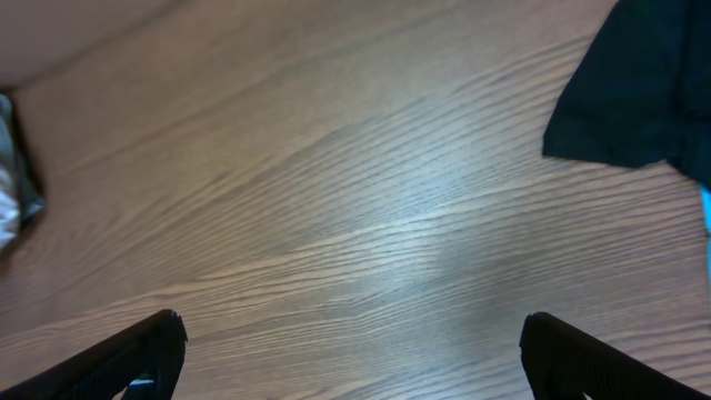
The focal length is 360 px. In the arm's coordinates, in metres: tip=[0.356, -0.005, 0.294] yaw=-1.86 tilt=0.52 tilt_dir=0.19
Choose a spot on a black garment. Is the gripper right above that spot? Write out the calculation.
Black garment: pixel (630, 121)
Going straight down, the gripper lands at: (425, 239)
Offset right in the picture ~ 0.190 m
Offset up in the picture ~ 0.116 m
Picture right, in the arm's axes = (cos(yaw), sin(yaw)) = (cos(-1.86), sin(-1.86)) = (-0.285, -0.958)
Picture up, in the arm's axes = (-sin(yaw), cos(yaw)) = (0.958, -0.285)
Move = offset right * picture right + offset up * picture up = 0.190 * (-0.285, -0.958) + 0.116 * (0.958, -0.285) = (0.057, -0.215) m
New position = tip + move = (0.356, -0.005) + (0.057, -0.215) = (0.413, -0.220) m
Length of the move = sqrt(0.057**2 + (-0.215)**2) = 0.222 m
Lined up (within 0.02 m)? 0.222 >= 0.02, so no
